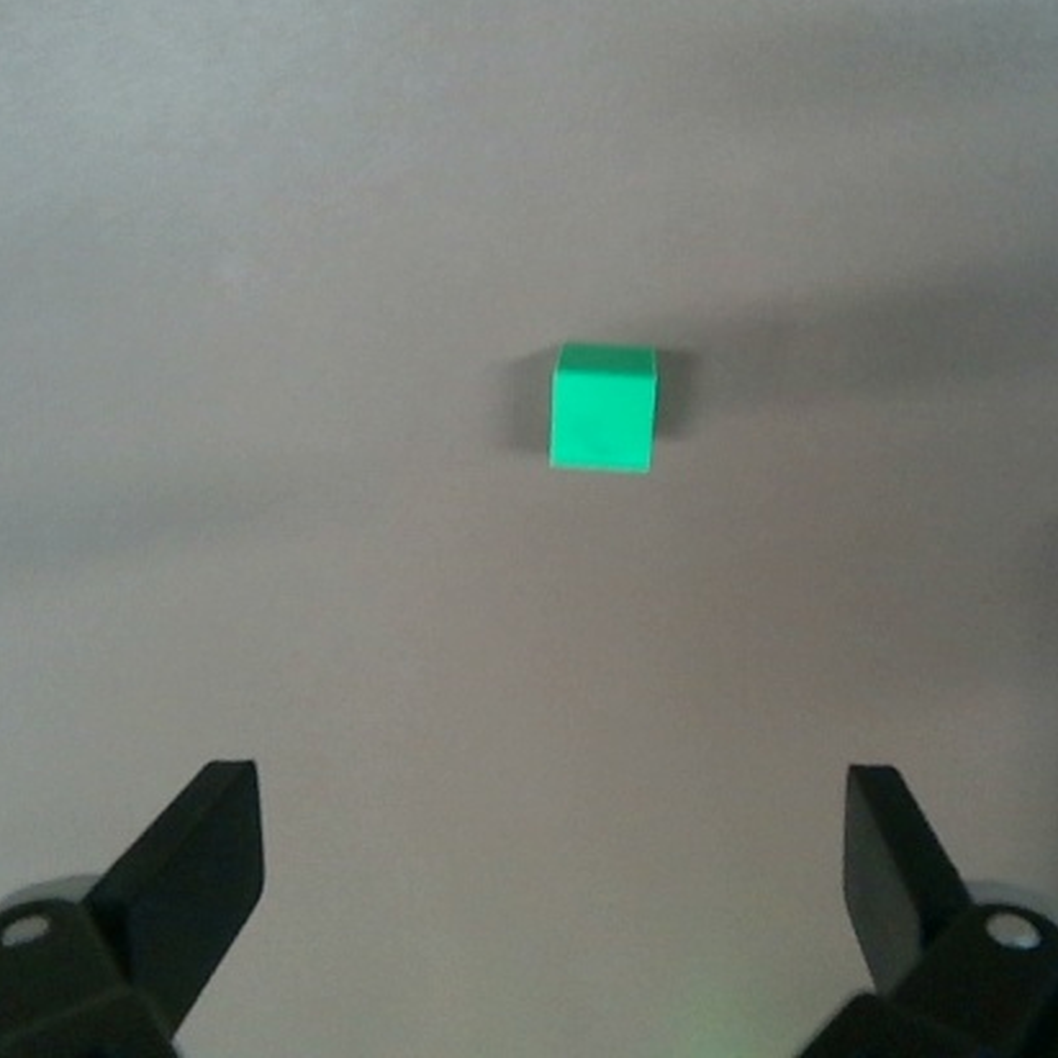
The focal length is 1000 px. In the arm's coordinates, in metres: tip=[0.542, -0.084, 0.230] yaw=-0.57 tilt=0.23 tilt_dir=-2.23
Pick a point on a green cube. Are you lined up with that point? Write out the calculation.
Green cube: pixel (607, 407)
Where the gripper would land: (596, 458)
Error right in the picture: about 0.004 m
Error up in the picture: about 0.019 m
Picture right, in the arm's axes = (cos(yaw), sin(yaw)) = (cos(-0.57), sin(-0.57)) = (0.842, -0.540)
Picture up, in the arm's axes = (-sin(yaw), cos(yaw)) = (0.540, 0.842)
Move = error right * picture right + error up * picture up = 0.004 * (0.842, -0.540) + 0.019 * (0.540, 0.842) = (0.014, 0.014) m
Goal = tip + move = (0.542, -0.084) + (0.014, 0.014) = (0.556, -0.070) m
Length of the move = sqrt(0.014^2 + 0.014^2) = 0.01980 m
Lined up (within 0.02 m)? 0.01980 < 0.02, so yes
